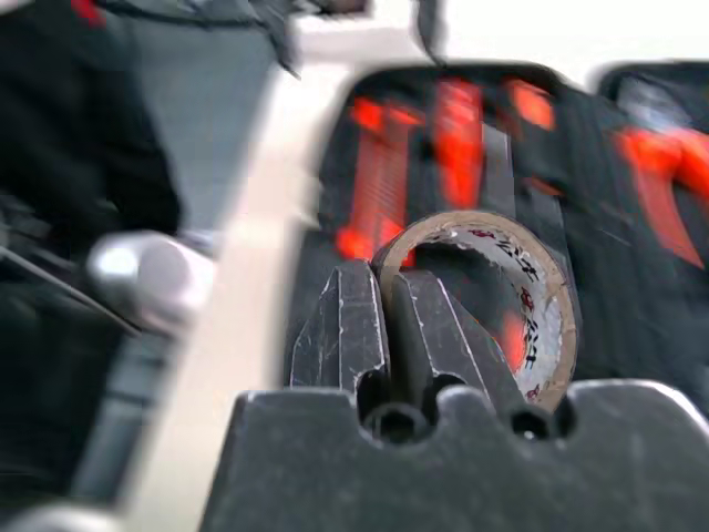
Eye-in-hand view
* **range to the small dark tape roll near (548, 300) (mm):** 100
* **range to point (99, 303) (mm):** 374
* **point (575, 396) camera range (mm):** 53
